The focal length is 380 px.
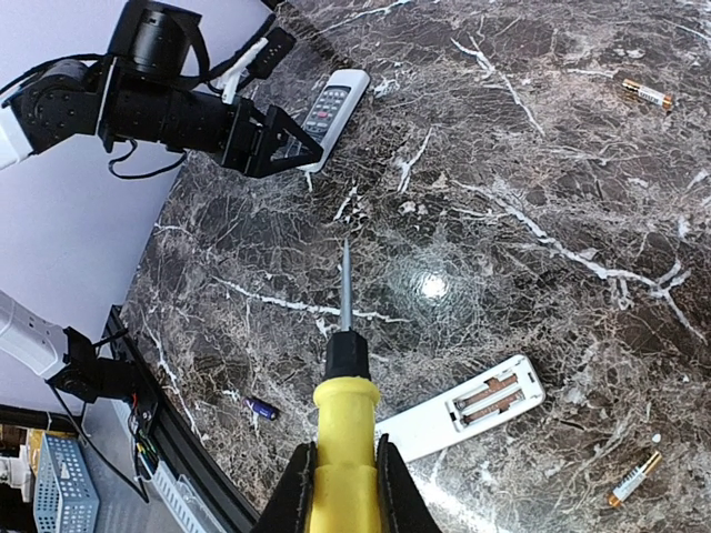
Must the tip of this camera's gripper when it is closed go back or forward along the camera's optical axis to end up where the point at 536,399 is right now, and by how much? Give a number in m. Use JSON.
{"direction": "forward", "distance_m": 0.110}

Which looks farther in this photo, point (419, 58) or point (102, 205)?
point (102, 205)

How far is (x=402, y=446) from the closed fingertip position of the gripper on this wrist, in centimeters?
17.1

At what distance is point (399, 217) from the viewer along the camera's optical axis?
327 mm

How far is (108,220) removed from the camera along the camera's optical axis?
59.9cm

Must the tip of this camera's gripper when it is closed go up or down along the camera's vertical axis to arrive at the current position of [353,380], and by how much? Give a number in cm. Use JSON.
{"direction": "up", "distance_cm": 2.2}

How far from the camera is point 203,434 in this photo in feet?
1.30

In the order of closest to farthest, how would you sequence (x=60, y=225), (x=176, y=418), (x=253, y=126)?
(x=253, y=126)
(x=176, y=418)
(x=60, y=225)

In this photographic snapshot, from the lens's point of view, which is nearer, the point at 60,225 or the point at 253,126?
the point at 253,126

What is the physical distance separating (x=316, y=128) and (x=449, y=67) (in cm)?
16.2

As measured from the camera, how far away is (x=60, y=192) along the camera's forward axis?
0.52 m

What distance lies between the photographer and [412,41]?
383mm

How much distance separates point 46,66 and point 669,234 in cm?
50.9

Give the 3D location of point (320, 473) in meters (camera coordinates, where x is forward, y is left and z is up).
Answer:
(0.079, 0.006, -0.047)

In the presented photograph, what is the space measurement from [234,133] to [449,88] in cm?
20.7

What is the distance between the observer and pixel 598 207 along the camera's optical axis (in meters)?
0.23

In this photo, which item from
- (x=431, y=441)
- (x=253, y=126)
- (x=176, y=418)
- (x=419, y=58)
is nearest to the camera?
(x=431, y=441)

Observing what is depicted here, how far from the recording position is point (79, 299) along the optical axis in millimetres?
601

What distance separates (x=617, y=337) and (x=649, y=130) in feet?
0.52

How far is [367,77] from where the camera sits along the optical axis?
0.40 metres

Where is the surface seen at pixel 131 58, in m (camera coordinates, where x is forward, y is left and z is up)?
(0.241, 0.172, 0.168)

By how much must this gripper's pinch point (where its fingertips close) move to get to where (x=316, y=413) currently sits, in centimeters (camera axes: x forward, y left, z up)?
(22.3, 2.6, -7.7)

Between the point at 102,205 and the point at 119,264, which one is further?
the point at 119,264

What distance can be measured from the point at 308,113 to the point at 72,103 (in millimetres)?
288

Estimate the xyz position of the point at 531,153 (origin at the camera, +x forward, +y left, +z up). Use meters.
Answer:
(0.269, -0.148, 0.090)

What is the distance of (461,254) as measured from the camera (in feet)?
0.93

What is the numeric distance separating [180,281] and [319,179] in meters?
0.27
